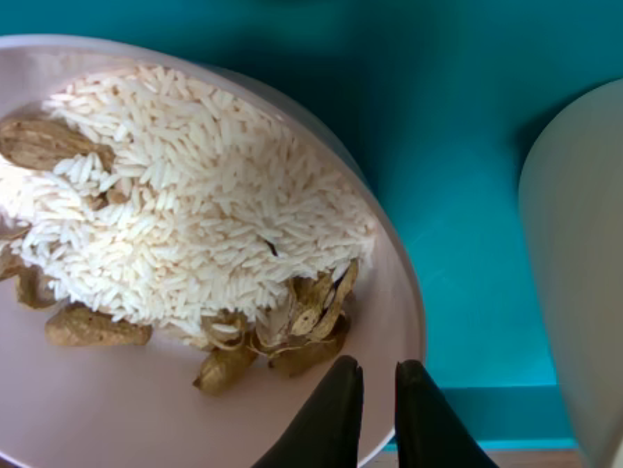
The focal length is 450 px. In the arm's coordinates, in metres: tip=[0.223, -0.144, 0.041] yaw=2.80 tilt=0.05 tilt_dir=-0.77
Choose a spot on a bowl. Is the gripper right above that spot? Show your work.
Bowl: at (67, 407)
Going straight down, the gripper lands at: (381, 298)
Gap right in the picture ≈ -0.088 m
Gap up in the picture ≈ -0.031 m
Picture right, in the arm's axes = (cos(yaw), sin(yaw)) = (cos(2.80), sin(2.80)) = (-0.942, 0.335)
Picture up, in the arm's axes = (-sin(yaw), cos(yaw)) = (-0.335, -0.942)
Move = gap right · picture right + gap up · picture up = -0.088 · (-0.942, 0.335) + (-0.031) · (-0.335, -0.942) = (0.093, 0.000) m
Target = tip + move = (0.223, -0.144) + (0.093, 0.000) = (0.316, -0.144) m
Length of the move = √(0.093² + 0.000²) = 0.093 m
Lined up (within 0.02 m)? 0.093 ≥ 0.02, so no
